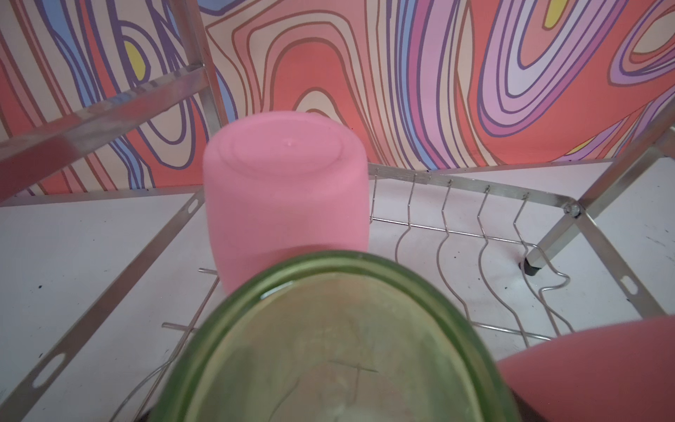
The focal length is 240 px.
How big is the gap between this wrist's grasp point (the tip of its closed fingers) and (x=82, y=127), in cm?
13.6

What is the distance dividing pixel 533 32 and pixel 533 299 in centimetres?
30.8

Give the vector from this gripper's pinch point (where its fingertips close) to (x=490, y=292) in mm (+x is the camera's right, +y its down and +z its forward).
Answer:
(148, 26, 135)

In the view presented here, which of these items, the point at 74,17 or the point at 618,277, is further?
the point at 74,17

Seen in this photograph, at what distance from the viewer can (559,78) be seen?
0.348 m

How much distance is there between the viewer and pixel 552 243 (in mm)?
217

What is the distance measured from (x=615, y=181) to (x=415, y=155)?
23.1 centimetres

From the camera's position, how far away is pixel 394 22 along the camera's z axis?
26.5cm

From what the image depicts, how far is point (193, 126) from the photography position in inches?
11.29

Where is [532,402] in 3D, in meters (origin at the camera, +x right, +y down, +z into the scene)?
(0.054, 0.051, 0.066)

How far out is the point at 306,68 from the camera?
0.902 feet

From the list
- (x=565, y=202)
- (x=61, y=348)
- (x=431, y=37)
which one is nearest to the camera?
(x=61, y=348)

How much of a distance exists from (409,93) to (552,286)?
261 millimetres

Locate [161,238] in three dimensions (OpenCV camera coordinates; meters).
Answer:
(-0.111, 0.018, 0.147)

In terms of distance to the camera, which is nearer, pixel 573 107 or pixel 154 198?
pixel 154 198

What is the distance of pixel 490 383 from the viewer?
0.061 metres

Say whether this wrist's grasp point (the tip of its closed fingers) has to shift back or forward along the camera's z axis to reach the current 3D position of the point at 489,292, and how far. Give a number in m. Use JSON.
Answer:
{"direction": "forward", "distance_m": 0.134}

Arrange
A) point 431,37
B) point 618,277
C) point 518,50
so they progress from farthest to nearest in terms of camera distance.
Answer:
point 518,50, point 431,37, point 618,277

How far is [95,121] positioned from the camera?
4.11 inches

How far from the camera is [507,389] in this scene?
6.1 centimetres

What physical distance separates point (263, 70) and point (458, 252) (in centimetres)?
29.1

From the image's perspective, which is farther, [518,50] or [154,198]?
[518,50]

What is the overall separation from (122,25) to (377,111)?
278 mm

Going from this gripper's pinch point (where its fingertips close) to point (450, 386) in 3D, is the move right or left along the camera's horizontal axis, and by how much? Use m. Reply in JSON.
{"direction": "right", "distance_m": 0.030}

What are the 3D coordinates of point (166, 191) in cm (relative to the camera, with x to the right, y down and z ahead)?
(-22.4, -1.9, 30.5)

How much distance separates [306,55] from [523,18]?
271 mm

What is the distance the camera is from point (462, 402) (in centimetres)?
6.0
